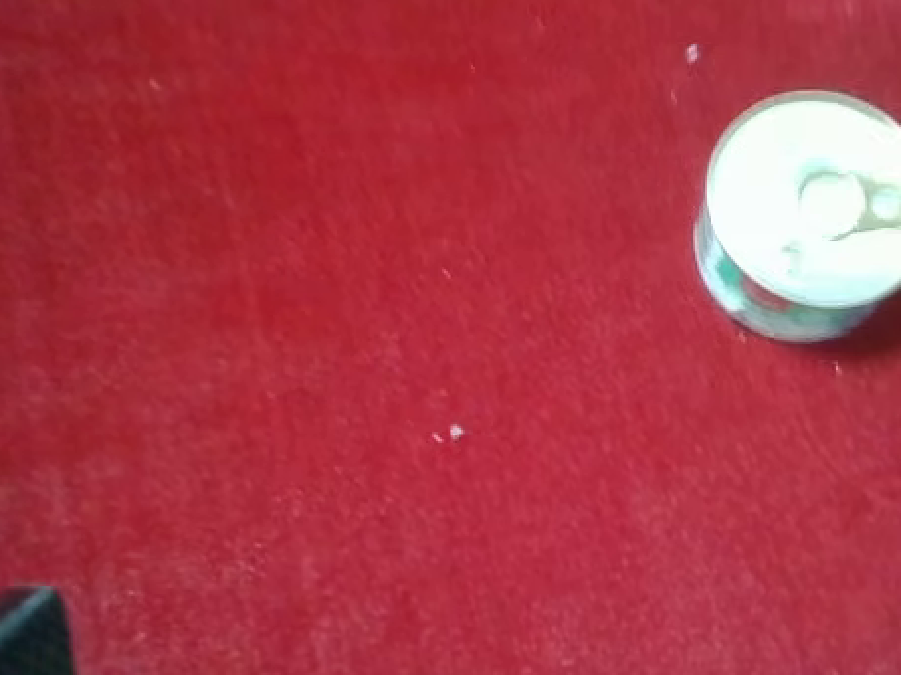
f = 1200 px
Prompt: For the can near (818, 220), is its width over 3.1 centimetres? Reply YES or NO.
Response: YES

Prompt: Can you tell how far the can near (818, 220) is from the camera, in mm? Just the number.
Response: 340

